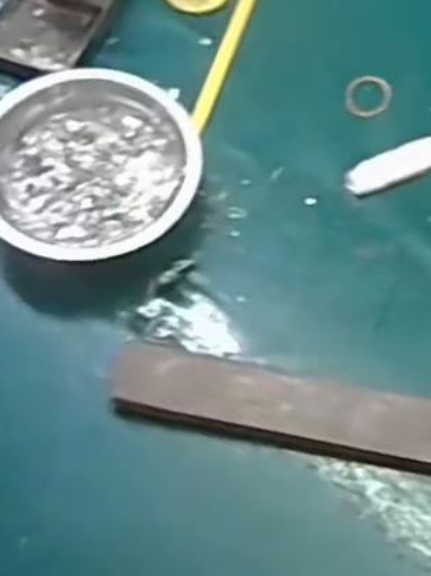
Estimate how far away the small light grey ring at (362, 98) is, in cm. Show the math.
Endpoints: (343, 97), (392, 97)
Real span ≈ 3.3 cm
Apparent span = 392 − 343 = 49 px
Focal length ≈ 850 px
Distance = focal length × real span / apparent span = 850 × 3.3 / 49 = 57.2 cm
